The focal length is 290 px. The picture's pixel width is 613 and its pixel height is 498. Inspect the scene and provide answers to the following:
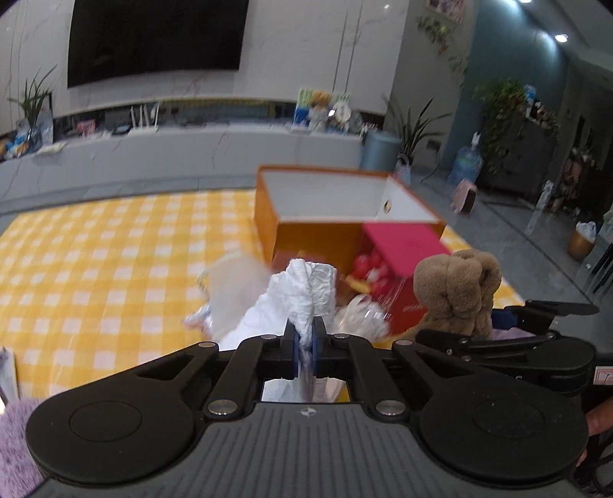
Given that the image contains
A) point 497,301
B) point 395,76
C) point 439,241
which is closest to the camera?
point 439,241

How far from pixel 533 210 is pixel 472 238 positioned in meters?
1.934

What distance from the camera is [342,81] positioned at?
6.009 feet

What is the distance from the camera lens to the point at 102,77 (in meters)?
1.202

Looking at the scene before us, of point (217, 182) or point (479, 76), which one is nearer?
point (217, 182)

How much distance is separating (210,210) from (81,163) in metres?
1.565

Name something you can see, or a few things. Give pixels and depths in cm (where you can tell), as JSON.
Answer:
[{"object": "crumpled white bag", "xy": [295, 299]}, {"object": "checked cloth", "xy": [114, 268], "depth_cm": 41.1}]

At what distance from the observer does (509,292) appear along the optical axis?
1.706 feet

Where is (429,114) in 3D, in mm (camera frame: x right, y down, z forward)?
(1082, -1277, 2170)

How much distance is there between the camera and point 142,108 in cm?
149.4

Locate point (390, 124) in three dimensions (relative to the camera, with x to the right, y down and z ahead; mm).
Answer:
(688, -1111, 2146)

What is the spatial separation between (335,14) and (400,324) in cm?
210.9

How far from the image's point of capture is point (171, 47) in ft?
4.161

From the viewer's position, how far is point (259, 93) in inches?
68.69

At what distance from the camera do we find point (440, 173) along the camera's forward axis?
259.4 cm

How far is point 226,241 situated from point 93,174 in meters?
1.650

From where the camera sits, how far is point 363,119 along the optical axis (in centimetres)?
207.0

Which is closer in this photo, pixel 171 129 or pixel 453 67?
pixel 171 129
